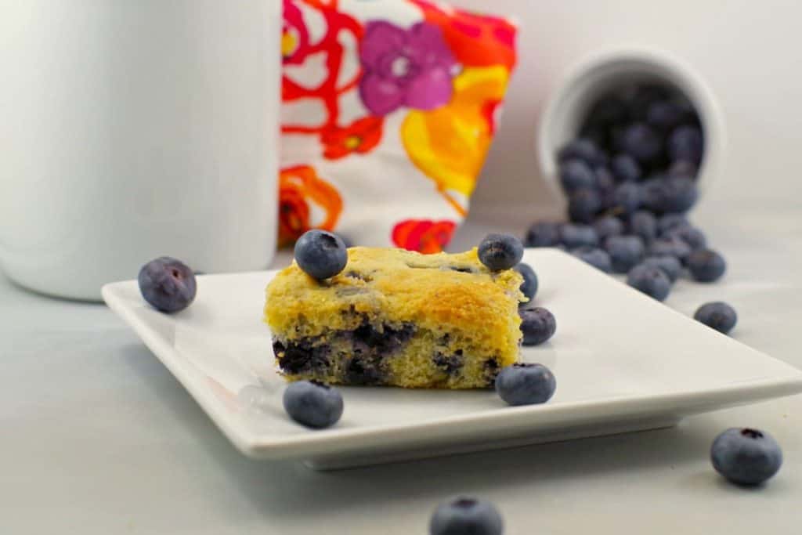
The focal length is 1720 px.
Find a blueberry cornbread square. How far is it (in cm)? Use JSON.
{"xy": [397, 322], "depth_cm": 43.4}
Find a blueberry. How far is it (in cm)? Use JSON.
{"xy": [746, 456], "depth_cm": 40.8}
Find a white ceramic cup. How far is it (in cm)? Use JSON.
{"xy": [612, 77], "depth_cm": 65.4}
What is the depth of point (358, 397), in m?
0.43
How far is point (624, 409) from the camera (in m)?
0.41
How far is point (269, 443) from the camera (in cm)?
38.8
